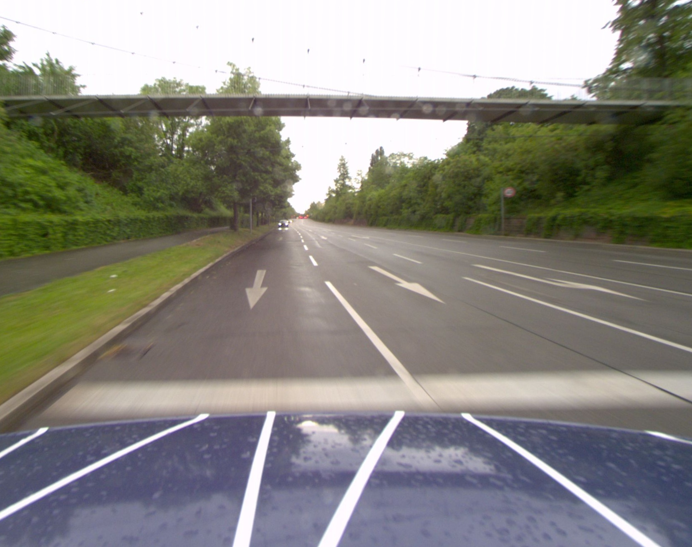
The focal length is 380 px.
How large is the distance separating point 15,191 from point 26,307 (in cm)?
948

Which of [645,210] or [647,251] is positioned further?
[645,210]

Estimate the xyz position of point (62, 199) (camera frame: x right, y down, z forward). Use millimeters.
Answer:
(-10793, -2683, 12426)

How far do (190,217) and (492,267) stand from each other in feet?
73.7

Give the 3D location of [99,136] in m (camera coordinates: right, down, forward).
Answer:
(-17.94, -9.75, 23.68)

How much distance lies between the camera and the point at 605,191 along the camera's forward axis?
2163 centimetres

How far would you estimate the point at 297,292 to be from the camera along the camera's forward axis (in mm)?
9000

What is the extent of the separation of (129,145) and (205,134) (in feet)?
23.5

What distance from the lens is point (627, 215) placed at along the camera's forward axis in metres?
18.3

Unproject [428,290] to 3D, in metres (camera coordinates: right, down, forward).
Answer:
(1.72, 0.33, 9.29)

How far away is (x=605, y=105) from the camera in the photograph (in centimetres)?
1896

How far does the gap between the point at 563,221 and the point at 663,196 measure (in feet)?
12.1

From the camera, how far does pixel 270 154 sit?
2458cm

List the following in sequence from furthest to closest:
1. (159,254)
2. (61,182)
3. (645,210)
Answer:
(645,210) → (61,182) → (159,254)

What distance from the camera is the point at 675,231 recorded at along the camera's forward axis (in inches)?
648

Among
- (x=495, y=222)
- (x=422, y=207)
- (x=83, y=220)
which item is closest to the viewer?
(x=83, y=220)

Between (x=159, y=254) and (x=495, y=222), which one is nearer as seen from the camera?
(x=159, y=254)

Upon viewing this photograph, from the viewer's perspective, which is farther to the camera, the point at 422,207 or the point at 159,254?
the point at 422,207

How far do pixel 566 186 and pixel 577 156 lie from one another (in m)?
1.70

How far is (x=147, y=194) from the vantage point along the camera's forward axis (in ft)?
73.1

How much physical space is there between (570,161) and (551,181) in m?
1.54

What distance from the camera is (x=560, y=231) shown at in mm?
21987

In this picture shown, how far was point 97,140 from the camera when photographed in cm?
2302
